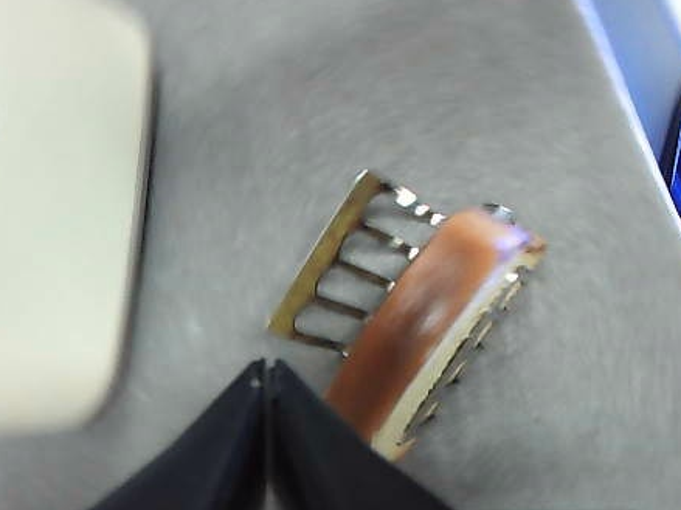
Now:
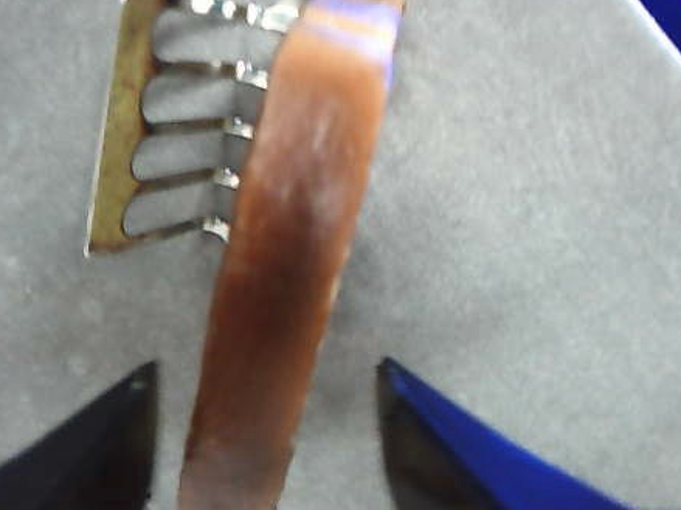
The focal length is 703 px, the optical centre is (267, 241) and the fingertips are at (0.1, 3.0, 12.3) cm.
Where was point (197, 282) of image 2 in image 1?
[324, 390]
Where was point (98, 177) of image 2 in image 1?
[289, 289]
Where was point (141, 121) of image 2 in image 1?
[336, 256]
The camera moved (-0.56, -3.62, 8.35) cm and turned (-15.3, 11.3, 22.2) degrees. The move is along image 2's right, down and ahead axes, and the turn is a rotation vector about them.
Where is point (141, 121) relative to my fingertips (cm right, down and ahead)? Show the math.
Same point in image 1: (336, 256)
Lens distortion: small
Corrected for the turn = (336, 256) rotated by (15.3, -11.3, -22.2) degrees = (163, 68)
Shift in y = 68 - 121 = -53 px
Pixels from centre = 68 - 241 = -173 px
Depth = (focal length · move down - pixels from centre · move ahead) / shift = (703 · (-3.62) - (-173) · 8.35) / (-53) = (-2544.86 - (-1444.55)) / (-53) = -1100.31 / (-53) = 20.8 cm
Right of the camera = (x - centre x) · depth / focal length = (141 - 267) · 20.8 / 703 = -3.7 cm
Down from the camera = (y - centre y) · depth / focal length = (121 - 241) · 20.8 / 703 = -3.6 cm
From the fingertips = (right, down, depth) - fingertips = (-3.7, -3.6, 20.8) - (0.1, 3.0, 12.3) = (-3.8, -6.6, 8.5) cm
Between the fingers? no
